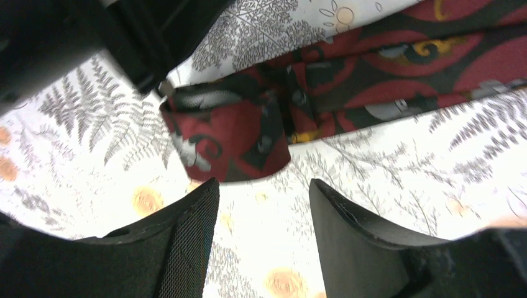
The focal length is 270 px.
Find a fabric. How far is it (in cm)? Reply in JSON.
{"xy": [355, 82], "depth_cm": 16.6}
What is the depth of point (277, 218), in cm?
22.4
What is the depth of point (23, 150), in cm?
27.3
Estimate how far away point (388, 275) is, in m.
0.055
